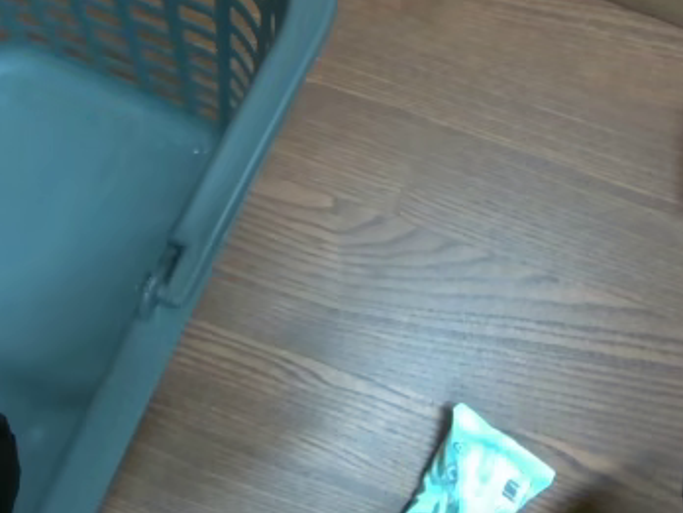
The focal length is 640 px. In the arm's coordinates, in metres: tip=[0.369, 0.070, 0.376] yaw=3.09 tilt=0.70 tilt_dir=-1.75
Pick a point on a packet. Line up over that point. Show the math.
Packet: at (487, 476)
Spot straight below the gripper: (280, 393)
Offset right in the image ≈ 0.143 m
Offset up in the image ≈ -0.054 m
Image right, in the arm's axes = (cos(yaw), sin(yaw)) = (cos(3.09), sin(3.09)) = (-0.999, 0.052)
Image up, in the arm's axes = (-sin(yaw), cos(yaw)) = (-0.052, -0.999)
Move = offset right × image right + offset up × image up = 0.143 × (-0.999, 0.052) + (-0.054) × (-0.052, -0.999) = (-0.140, 0.061) m
Goal = tip + move = (0.369, 0.070) + (-0.140, 0.061) = (0.229, 0.131) m
Length of the move = √((-0.140)² + 0.061²) = 0.153 m
Lined up before moving (within 0.02 m)? 0.153 ≥ 0.02, so no
